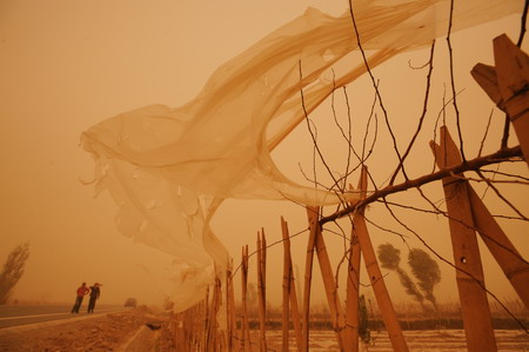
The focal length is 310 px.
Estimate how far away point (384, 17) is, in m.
3.15
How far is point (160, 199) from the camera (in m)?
3.58
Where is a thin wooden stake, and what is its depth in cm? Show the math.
Pixel: (328, 279)
Endpoints: (312, 207), (342, 349)
Size in the image = sqrt((342 - 312)^2 + (349 - 207)^2) = 145 px
True size: about 160.1 cm
Distance from the camera = focal length * true size / size in the image = 310 * 160.1 / 145 = 342.3 cm
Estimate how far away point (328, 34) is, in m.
3.19
